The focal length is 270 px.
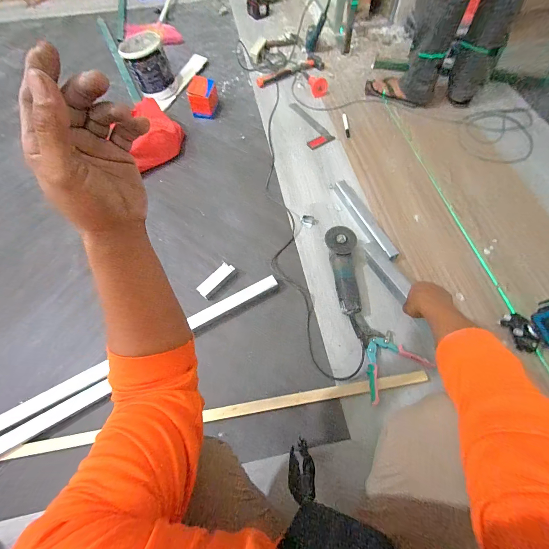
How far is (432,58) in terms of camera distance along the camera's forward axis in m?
1.032

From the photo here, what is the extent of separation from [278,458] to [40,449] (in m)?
0.644

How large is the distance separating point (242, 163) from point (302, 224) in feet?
1.229

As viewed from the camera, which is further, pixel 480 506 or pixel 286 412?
pixel 286 412

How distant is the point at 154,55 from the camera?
1.110 metres

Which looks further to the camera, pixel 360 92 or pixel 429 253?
pixel 360 92

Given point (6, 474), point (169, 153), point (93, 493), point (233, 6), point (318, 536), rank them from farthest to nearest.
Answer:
point (233, 6) → point (169, 153) → point (6, 474) → point (318, 536) → point (93, 493)

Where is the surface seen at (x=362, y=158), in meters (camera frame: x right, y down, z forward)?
(0.355, -0.464, 1.085)

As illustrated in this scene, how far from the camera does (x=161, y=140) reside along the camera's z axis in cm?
101.7

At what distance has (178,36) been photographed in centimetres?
136.8

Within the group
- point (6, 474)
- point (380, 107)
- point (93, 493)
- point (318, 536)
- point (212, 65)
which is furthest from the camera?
point (212, 65)

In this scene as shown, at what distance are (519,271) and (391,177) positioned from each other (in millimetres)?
524

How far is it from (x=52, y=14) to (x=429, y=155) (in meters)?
2.264

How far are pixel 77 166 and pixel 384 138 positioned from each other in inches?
47.00

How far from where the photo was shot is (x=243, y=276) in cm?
90.7

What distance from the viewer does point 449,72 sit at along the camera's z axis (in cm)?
113.4

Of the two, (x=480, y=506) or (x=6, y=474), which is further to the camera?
(x=6, y=474)

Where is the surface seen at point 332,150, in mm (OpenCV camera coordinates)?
(234, -505, 1094)

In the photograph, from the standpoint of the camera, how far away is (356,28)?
142.9 centimetres

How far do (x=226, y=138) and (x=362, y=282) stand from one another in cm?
82.5

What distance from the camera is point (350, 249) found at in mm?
818

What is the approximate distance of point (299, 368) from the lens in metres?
0.761

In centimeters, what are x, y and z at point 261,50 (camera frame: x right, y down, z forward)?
(-6.5, -113.8, 136.9)
